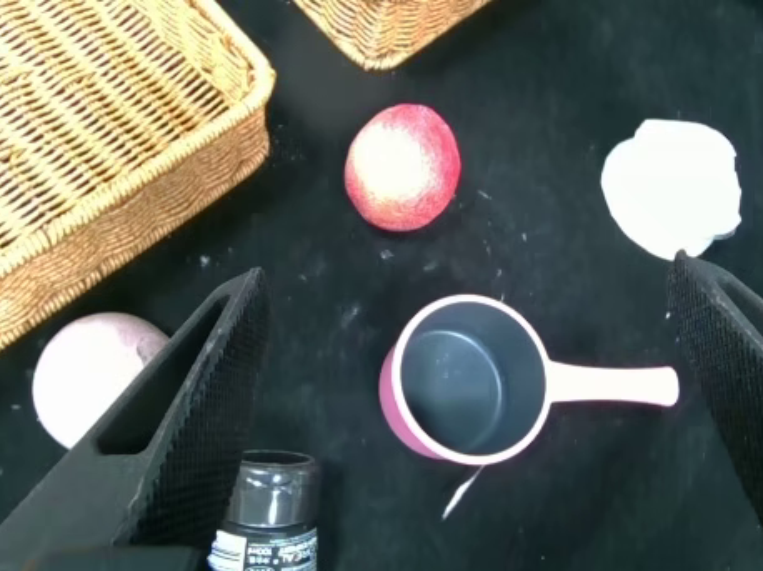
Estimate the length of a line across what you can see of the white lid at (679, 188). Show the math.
Real span ≈ 10.8 cm
Edges: (602, 188), (740, 188)
Span in the image = 740 - 602 = 138 px
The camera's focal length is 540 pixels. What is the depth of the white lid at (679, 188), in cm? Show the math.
Depth = focal length · real span / span in the image = 540 · 10.8 / 138 = 42.3 cm
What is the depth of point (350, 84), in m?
0.374
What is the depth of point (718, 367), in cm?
10.1
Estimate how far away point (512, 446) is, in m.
0.273
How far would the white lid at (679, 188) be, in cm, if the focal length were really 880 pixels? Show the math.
Depth = focal length · real span / span in the image = 880 · 10.8 / 138 = 68.9 cm
